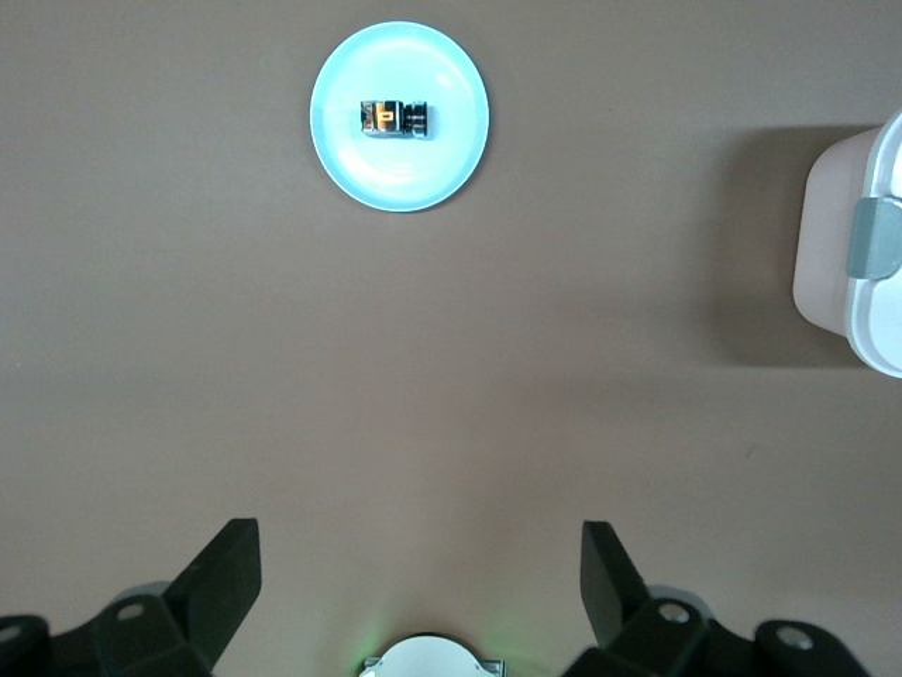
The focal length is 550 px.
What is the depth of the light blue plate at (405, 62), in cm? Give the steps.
Actual span ≈ 18.4 cm
Edge pixels: (310, 116), (488, 116)
Span in pixels = 488 − 310 = 178 px
Distance = focal length × actual span / span in pixels = 550 × 18.4 / 178 = 56.9 cm
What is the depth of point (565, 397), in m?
0.633
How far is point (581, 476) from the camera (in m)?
0.654
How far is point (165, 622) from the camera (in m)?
0.101
